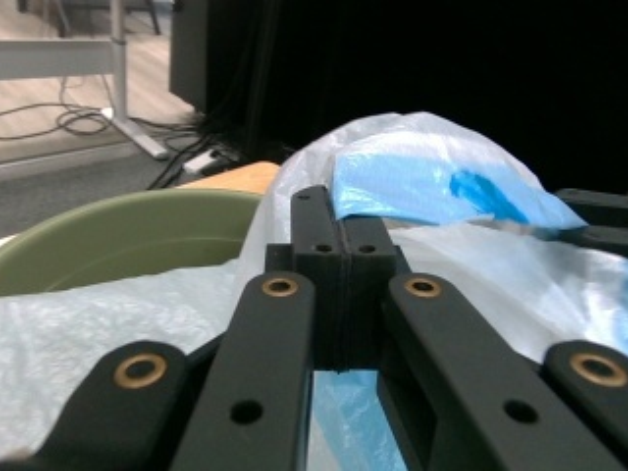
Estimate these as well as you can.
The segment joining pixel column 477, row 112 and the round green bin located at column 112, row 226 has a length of 3.9 feet.
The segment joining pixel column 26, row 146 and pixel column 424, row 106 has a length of 5.1 feet.
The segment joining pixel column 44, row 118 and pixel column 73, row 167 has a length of 1.5 feet.
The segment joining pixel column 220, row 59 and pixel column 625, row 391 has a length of 6.3 feet.
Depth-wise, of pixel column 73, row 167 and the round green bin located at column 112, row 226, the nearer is the round green bin located at column 112, row 226.
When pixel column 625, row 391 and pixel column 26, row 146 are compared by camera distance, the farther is pixel column 26, row 146.
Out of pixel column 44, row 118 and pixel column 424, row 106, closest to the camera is pixel column 424, row 106.
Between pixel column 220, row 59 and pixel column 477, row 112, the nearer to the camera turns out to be pixel column 477, row 112.
